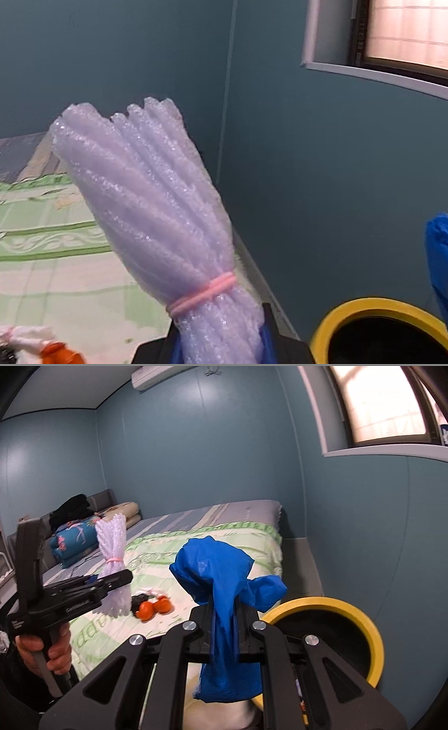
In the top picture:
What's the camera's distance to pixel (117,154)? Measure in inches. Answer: 4.0in
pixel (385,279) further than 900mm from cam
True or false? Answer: False
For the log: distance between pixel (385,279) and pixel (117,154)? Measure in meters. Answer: 0.695m
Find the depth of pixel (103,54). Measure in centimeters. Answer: 150.3cm
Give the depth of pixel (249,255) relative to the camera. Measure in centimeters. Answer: 143.1cm
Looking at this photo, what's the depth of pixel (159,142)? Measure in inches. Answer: 4.3in
